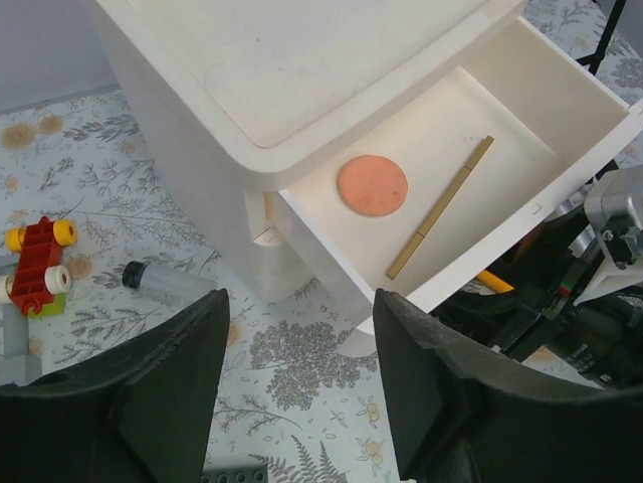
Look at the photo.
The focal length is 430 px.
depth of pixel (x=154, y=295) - 428 mm
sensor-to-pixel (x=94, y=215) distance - 481 mm
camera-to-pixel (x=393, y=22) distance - 297 mm
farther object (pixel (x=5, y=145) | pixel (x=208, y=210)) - pixel (x=5, y=145)
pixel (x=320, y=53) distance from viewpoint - 280 mm
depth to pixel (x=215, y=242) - 449 mm
